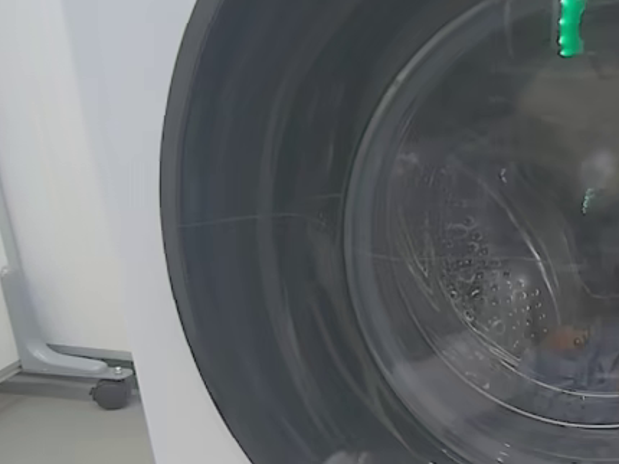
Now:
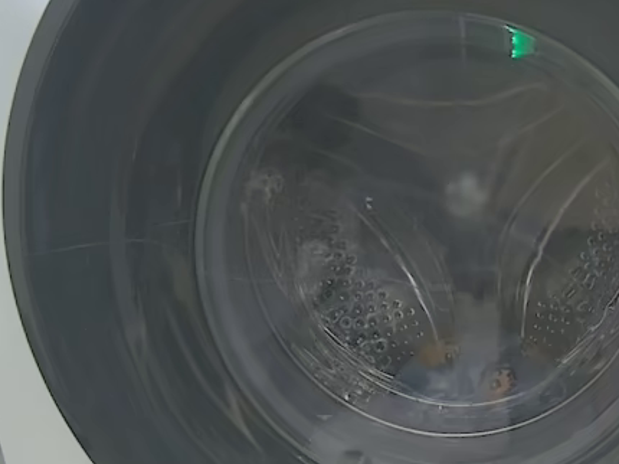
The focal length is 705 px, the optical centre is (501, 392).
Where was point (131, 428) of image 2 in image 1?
[270, 402]
